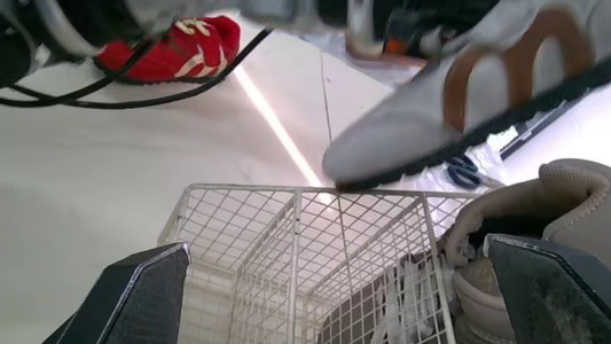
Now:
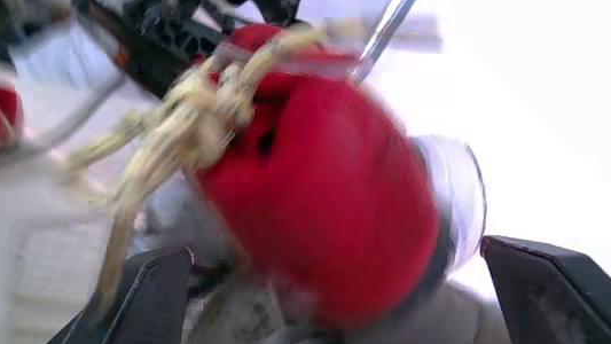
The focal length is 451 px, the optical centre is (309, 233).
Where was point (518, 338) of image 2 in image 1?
on the gripper
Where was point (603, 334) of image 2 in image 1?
on the gripper
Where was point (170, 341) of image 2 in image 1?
on the gripper
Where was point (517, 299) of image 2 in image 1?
on the gripper
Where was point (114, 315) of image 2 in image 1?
on the gripper
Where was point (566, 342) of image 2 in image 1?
on the gripper
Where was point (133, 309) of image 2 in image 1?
on the gripper
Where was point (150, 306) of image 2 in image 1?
on the gripper
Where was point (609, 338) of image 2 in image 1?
on the gripper
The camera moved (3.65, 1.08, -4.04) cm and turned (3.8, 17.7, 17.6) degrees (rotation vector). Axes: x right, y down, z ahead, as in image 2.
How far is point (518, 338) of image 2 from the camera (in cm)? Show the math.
In image 1: it moves with the camera, so can't triangulate
Depth ≈ 8.7 cm
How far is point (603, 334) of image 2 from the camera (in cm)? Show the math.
In image 1: it moves with the camera, so can't triangulate
Depth ≈ 6.3 cm
